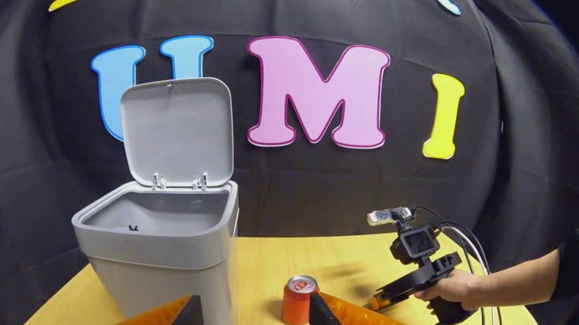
1. What distance separates pixel (x=322, y=228) from pixel (x=184, y=120) (inches)? No need to be exact.
22in.
2. Guess how far pixel (x=322, y=228) is from the lens. Measure in inches. No need to be exact.
29in.
3. Out of pixel (x=184, y=120) and pixel (x=416, y=93), which one is the farther away?
Pixel (x=416, y=93).
4. What's the camera-distance offset of pixel (x=358, y=79) beyond pixel (x=98, y=317) (inches)? No need to be exact.
11in.
5. Does pixel (x=303, y=201) lie beyond 20in of the camera? True or false?
True.
